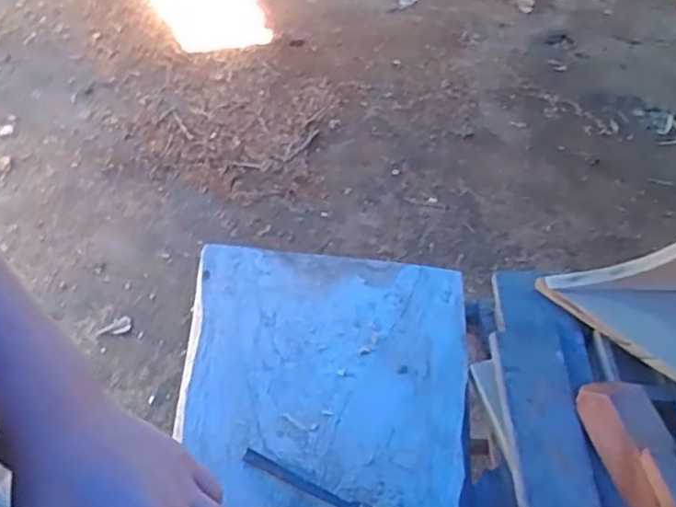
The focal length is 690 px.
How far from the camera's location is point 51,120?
2.021 m

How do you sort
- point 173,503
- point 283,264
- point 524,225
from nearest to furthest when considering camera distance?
point 173,503 → point 283,264 → point 524,225

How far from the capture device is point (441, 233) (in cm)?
179.4

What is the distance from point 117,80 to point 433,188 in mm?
1054

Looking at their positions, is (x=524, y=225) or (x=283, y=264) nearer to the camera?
(x=283, y=264)

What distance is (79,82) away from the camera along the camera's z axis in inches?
84.53

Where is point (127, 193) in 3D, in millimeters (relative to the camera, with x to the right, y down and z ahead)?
(-553, -157, 1824)

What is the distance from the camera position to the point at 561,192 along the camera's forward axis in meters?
1.896

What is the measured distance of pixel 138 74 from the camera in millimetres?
2205

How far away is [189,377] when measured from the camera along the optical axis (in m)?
0.705

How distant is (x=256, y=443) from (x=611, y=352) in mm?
371

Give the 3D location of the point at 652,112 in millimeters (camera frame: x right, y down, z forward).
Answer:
(1044, -467, 2265)

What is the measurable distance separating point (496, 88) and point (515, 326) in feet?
5.627

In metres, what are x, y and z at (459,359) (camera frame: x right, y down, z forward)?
(0.132, 0.115, 0.738)

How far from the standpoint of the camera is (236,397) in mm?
692

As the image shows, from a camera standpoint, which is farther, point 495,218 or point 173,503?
point 495,218

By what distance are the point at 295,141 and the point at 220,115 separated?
26.0 centimetres

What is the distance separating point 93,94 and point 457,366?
5.723 ft

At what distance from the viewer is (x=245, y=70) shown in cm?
223.6

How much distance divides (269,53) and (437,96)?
0.590m

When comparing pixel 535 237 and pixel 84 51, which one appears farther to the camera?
pixel 84 51

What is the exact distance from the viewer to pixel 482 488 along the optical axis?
26.13 inches

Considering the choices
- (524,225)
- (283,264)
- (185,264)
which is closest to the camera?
(283,264)
